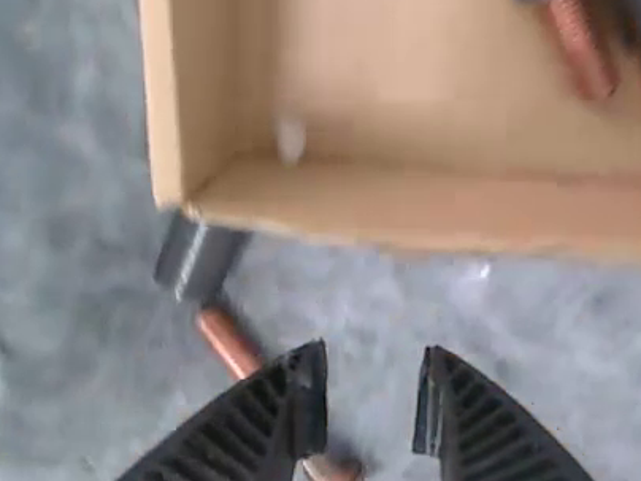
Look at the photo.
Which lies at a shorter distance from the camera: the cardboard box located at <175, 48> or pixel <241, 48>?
cardboard box located at <175, 48>

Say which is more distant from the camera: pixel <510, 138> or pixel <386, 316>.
pixel <386, 316>

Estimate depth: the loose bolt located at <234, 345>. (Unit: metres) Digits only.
0.21

